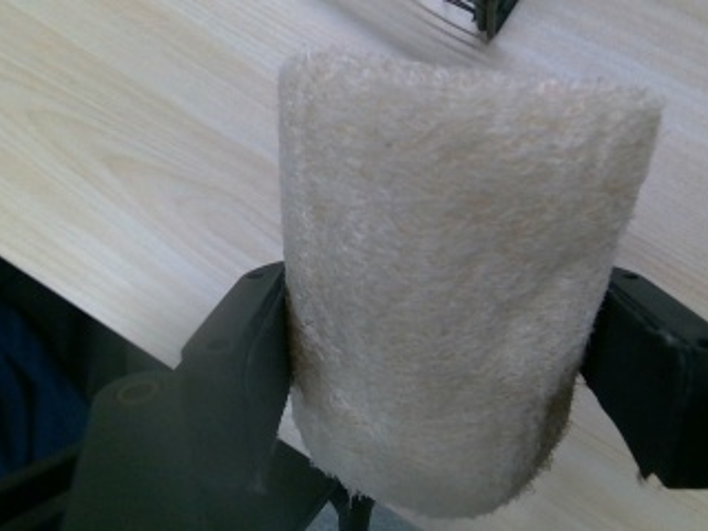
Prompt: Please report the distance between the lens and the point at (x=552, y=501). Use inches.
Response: It's 8in away.

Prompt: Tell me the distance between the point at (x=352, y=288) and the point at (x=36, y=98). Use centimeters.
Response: Roughly 22cm in a straight line.

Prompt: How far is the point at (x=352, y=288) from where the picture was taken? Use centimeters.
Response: Maybe 6cm.

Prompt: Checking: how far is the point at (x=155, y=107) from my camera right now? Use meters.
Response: 0.21m or so.

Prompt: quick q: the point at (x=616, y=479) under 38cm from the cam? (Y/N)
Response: Y

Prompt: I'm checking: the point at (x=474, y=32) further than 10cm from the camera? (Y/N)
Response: Y

